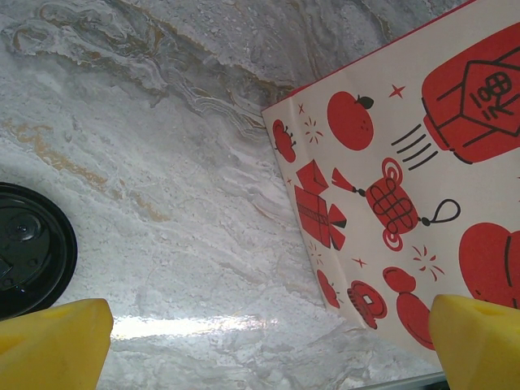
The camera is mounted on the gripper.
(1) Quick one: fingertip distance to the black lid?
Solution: 192 millimeters
